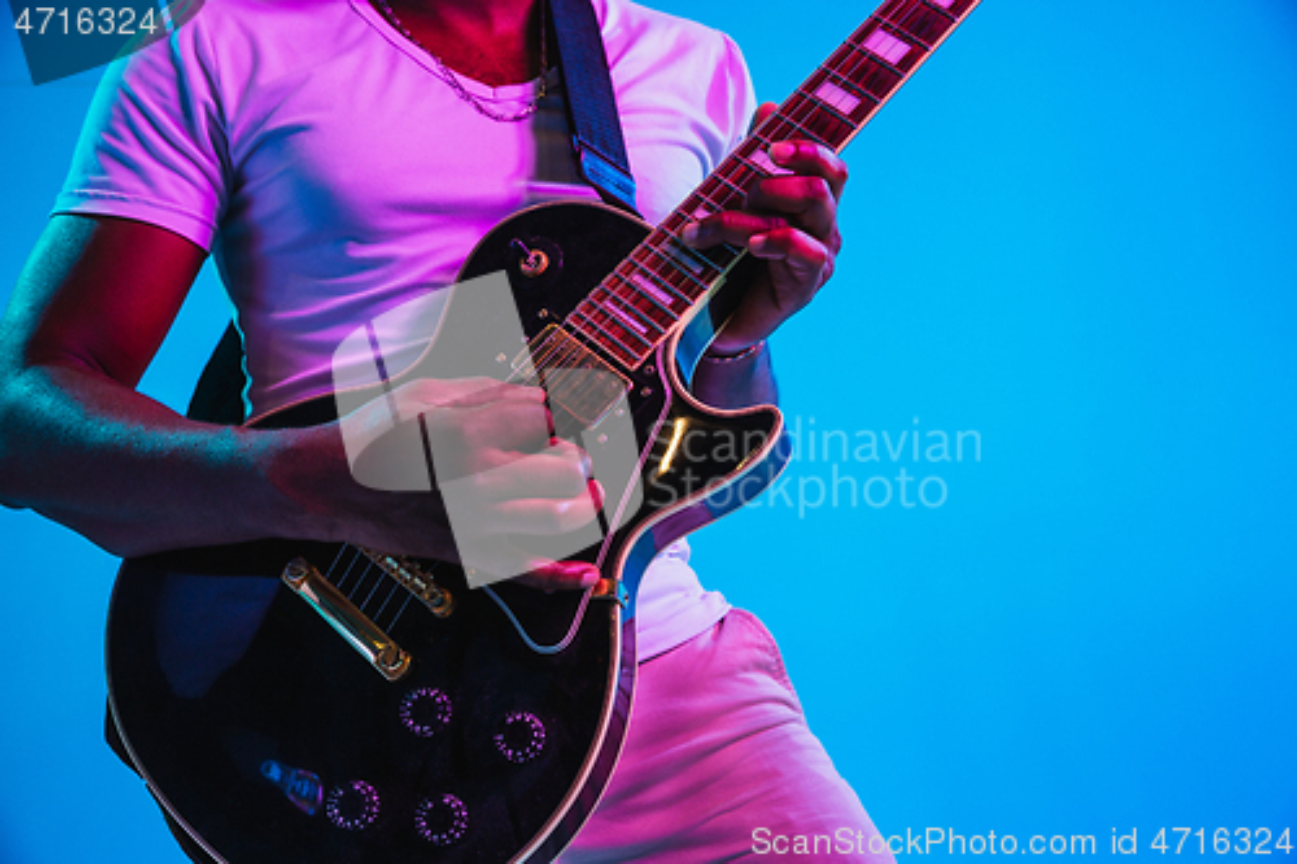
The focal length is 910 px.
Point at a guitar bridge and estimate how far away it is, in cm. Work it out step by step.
Pixel: (346, 618)
Endpoints: (289, 564), (403, 673)
Size in pixels = sqrt((403 - 289)**2 + (673 - 564)**2) = 158 px
Real size ~ 9.6 cm
Distance from the camera = focal length * real size / size in pixels = 910 * 9.6 / 158 = 55.3 cm
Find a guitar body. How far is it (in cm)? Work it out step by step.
Pixel: (470, 670)
Endpoints: (195, 836), (709, 338)
Size in pixels = sqrt((709 - 195)**2 + (836 - 338)**2) = 716 px
Real size ~ 42.8 cm
Distance from the camera = focal length * real size / size in pixels = 910 * 42.8 / 716 = 54.4 cm
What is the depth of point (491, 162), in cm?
73.4
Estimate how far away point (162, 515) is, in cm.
55.8
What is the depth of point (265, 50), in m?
0.708
